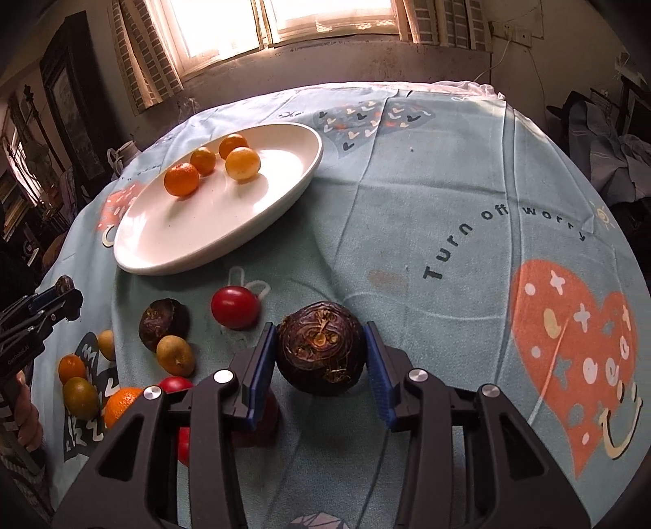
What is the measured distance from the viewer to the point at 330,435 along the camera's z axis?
0.10m

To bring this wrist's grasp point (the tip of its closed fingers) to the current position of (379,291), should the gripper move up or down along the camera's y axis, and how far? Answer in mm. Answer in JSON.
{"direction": "up", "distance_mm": 21}

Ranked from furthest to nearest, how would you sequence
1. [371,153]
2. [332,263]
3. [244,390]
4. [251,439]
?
[371,153] > [332,263] > [251,439] > [244,390]

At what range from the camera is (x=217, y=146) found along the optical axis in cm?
31.5

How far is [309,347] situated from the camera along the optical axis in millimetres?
103

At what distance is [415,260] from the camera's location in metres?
0.16

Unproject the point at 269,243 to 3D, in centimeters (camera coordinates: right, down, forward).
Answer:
(-4.1, -1.8, 19.4)

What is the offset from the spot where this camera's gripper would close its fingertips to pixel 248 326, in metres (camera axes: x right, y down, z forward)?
(-0.048, 0.002, 0.023)

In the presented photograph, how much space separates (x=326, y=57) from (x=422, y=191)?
970 mm

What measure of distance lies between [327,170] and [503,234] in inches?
6.99

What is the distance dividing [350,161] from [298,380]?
222 millimetres

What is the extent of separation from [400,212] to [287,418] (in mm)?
162

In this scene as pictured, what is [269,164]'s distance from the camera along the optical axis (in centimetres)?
26.9

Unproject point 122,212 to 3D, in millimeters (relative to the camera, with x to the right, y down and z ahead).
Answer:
(-320, -85, 299)

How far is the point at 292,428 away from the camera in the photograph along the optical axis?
0.356 feet

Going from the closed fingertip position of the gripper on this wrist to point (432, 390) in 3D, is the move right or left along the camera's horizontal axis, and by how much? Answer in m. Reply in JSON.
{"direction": "right", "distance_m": 0.034}

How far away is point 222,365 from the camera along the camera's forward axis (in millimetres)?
141

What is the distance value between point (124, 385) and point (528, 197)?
37.0 cm

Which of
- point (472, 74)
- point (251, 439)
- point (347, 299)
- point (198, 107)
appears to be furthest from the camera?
point (198, 107)

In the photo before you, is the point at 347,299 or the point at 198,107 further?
the point at 198,107

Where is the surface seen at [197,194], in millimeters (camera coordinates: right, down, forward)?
(-153, -87, 271)

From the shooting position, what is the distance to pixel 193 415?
5.6 cm

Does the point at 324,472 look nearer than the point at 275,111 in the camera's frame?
Yes

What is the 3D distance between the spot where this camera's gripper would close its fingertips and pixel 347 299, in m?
0.03

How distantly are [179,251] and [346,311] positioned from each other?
176 millimetres

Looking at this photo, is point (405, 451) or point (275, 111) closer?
point (405, 451)

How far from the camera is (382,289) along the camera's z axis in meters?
0.14
